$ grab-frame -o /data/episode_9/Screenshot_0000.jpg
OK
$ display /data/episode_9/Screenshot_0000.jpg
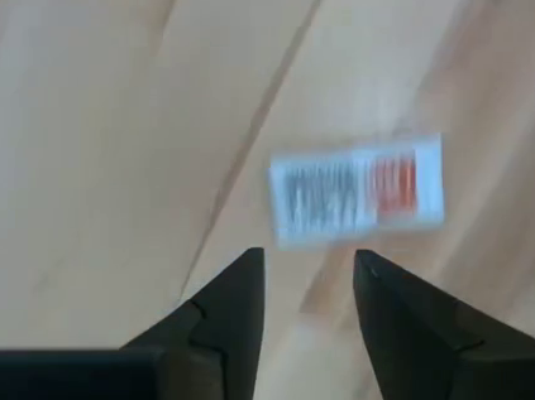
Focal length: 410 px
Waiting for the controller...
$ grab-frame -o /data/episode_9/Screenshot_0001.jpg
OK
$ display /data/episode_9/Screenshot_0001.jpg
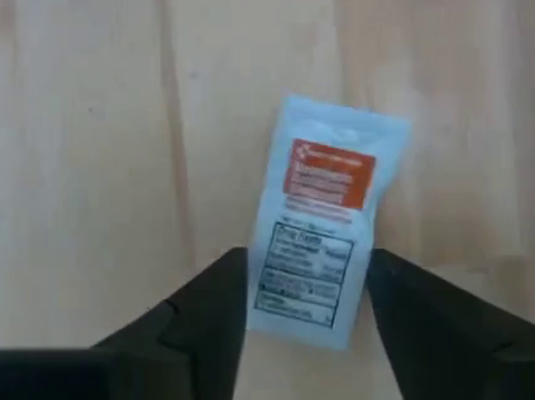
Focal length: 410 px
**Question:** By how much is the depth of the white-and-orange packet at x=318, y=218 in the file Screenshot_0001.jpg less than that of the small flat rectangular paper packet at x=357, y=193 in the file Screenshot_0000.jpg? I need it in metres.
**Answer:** 0.048m

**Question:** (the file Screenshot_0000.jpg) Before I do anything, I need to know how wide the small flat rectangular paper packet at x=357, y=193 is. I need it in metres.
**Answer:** 0.033m

